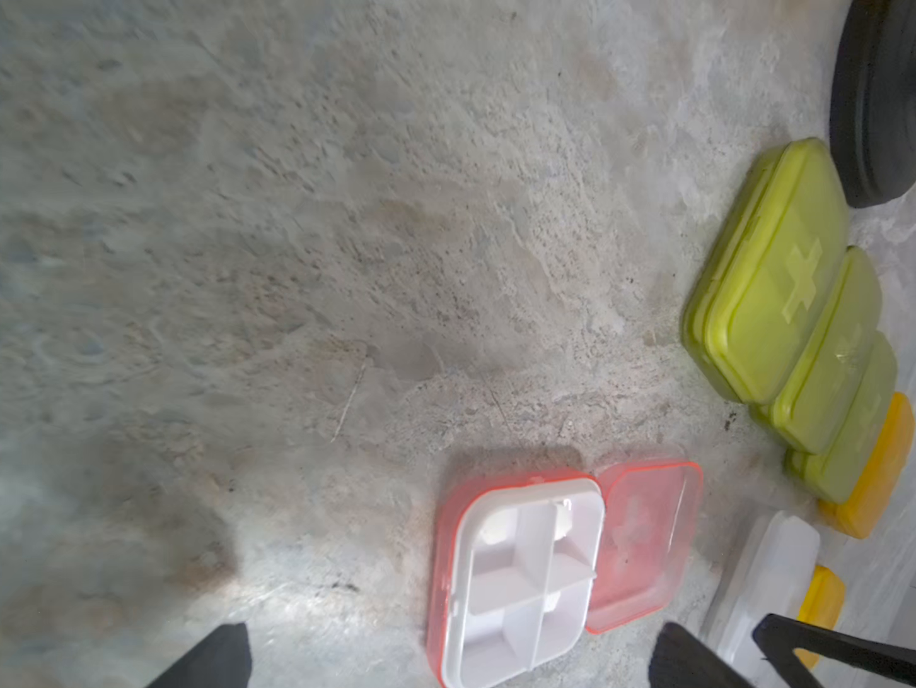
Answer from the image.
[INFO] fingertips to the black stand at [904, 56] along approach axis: 18.7 centimetres.
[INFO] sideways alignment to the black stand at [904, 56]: Right by 21.8 centimetres.
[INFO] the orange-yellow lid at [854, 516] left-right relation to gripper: Right.
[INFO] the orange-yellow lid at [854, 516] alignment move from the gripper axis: Right by 28.4 centimetres, then down by 11.4 centimetres.
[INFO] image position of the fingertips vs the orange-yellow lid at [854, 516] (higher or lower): Lower.
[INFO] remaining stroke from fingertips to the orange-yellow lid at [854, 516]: 16.5 centimetres.
